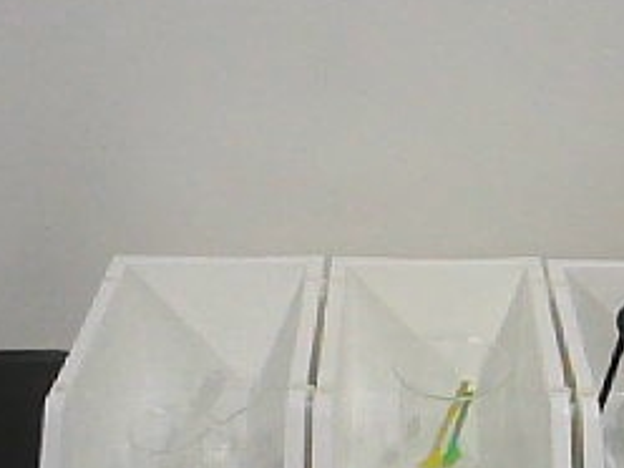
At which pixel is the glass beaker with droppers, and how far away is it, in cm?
(441, 393), 92.1 cm
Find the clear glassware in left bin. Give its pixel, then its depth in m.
(177, 449), 0.858 m
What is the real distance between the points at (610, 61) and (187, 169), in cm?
32.7
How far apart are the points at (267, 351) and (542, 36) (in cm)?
30.8
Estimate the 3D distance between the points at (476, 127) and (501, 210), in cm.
7.0
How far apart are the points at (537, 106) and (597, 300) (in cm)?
15.0
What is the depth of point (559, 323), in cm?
83.8
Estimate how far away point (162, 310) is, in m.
0.910
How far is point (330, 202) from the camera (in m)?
0.952
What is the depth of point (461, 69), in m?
0.909
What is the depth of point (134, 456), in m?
0.857
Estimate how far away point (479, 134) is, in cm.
93.0
